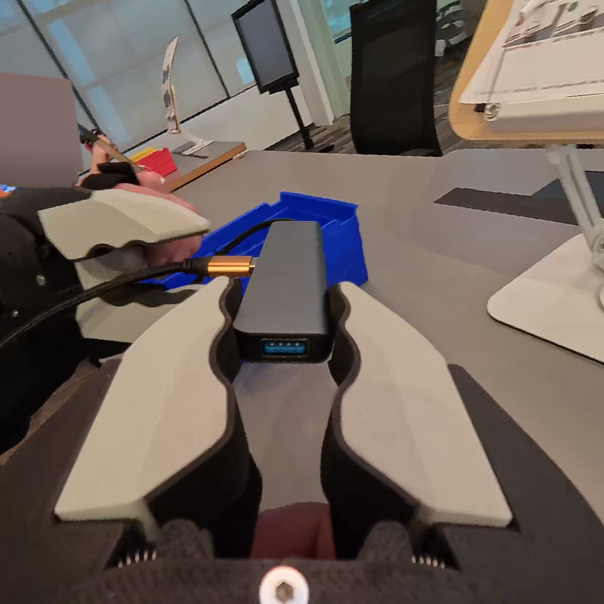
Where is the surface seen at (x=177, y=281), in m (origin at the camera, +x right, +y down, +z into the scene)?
(-0.159, -0.023, 0.503)

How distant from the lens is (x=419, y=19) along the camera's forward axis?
1.144m

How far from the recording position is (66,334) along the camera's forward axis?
22.6 centimetres

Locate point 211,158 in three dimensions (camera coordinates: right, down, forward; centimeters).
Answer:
(-41.9, -64.2, 183.6)

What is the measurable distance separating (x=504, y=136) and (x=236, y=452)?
341 mm

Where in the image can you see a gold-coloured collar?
[228, 267]

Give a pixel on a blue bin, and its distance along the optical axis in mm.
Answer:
[343,237], 484 mm

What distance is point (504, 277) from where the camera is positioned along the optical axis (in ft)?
1.445

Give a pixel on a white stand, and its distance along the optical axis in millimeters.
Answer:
(582,305), 364 millimeters

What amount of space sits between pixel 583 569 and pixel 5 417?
46.2 centimetres

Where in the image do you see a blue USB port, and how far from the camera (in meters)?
[285, 348], 0.116 meters

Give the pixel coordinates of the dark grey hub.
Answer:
[288,284]

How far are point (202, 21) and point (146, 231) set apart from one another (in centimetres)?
550.0

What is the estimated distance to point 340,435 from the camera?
0.074 meters

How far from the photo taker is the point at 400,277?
515mm

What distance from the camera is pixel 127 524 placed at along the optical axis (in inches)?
2.29

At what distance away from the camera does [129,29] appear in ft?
14.200

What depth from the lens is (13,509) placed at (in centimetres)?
5.8
